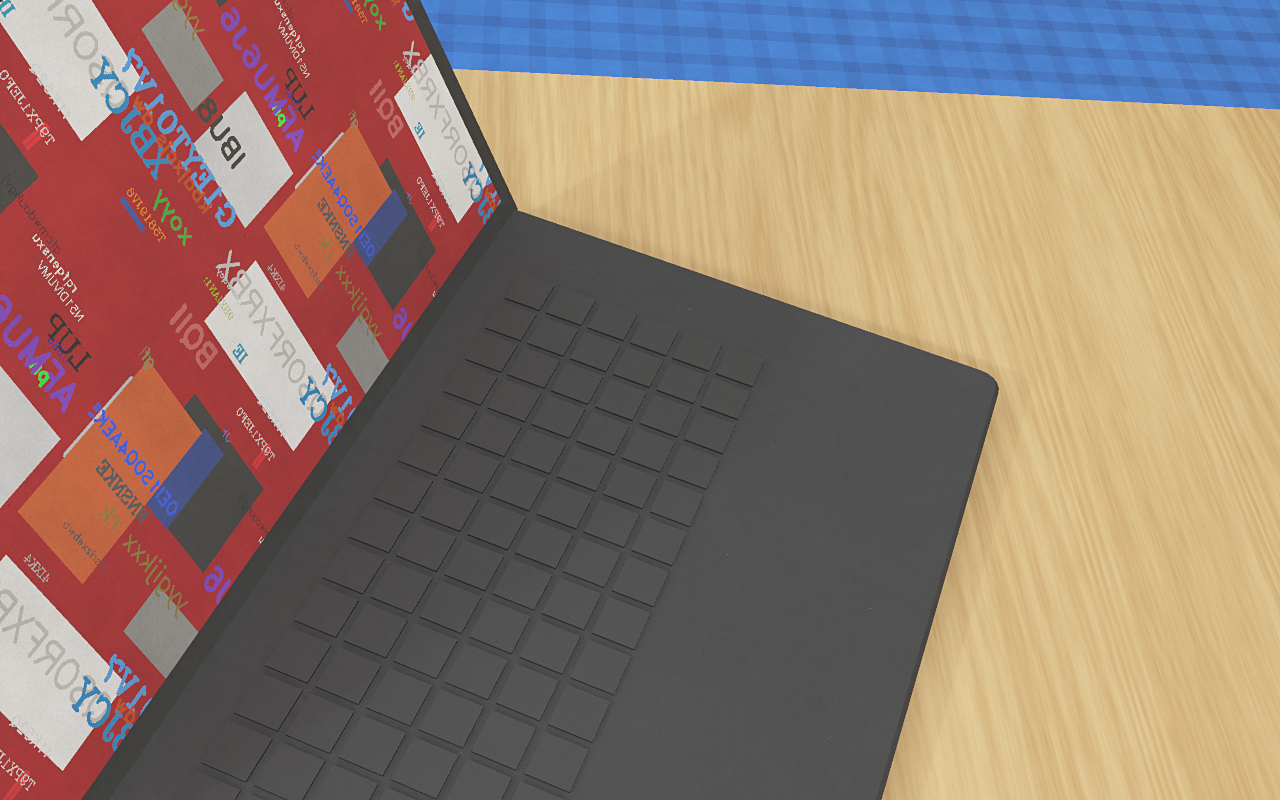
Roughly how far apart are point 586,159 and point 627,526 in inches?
8.72

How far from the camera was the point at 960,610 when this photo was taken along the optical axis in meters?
0.518

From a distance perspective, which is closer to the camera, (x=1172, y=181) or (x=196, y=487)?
(x=196, y=487)

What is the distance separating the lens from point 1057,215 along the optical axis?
0.669 meters

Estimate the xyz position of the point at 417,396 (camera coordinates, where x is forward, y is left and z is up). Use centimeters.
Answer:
(54.2, 8.8, 0.1)

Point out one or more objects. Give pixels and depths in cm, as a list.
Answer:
- laptop (418, 451): 52.4 cm

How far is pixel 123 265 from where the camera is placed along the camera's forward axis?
0.428 m

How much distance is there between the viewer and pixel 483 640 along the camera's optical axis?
0.475 metres

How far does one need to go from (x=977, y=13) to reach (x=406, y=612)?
5.390ft

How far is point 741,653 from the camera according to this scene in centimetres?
48.3

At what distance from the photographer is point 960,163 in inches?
27.05

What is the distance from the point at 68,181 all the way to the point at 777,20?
1545 millimetres

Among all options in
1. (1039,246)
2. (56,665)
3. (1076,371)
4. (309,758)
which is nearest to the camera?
(56,665)

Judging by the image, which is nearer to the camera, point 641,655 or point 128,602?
point 128,602

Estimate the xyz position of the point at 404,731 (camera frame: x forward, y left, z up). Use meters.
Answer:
(0.452, 0.077, -0.109)

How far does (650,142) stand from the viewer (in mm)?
674

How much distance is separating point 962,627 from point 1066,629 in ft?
0.132

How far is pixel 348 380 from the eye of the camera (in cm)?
52.1
